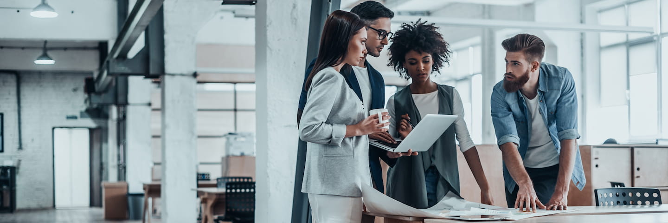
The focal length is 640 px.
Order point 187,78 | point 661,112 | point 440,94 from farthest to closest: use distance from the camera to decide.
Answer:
point 661,112 > point 187,78 > point 440,94

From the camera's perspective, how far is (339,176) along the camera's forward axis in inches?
87.3

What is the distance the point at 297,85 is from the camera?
12.6ft

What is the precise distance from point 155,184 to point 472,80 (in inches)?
309

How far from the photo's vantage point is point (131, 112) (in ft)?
41.1

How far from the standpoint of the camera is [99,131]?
17.4m

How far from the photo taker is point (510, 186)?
2912 mm

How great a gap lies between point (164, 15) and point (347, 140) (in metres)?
6.02

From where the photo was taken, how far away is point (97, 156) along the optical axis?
1739 centimetres

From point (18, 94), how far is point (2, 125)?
884 millimetres

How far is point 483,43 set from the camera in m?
12.6

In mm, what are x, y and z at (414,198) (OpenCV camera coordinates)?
(334, 361, 2666)

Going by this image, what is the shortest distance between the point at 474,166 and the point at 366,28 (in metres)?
0.80

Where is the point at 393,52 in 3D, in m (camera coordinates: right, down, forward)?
(0.27, -0.27, 2.90)

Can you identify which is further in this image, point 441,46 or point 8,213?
point 8,213

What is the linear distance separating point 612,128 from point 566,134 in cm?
896

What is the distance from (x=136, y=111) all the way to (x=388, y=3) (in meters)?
5.74

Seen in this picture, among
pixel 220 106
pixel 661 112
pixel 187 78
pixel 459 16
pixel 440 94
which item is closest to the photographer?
pixel 440 94

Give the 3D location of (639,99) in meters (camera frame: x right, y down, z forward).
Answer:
(4.95, -0.20, 10.39)

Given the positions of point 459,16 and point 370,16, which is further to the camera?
point 459,16

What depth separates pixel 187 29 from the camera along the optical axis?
7.84 metres

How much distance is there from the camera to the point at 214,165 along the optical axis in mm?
16453

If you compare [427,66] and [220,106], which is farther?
[220,106]
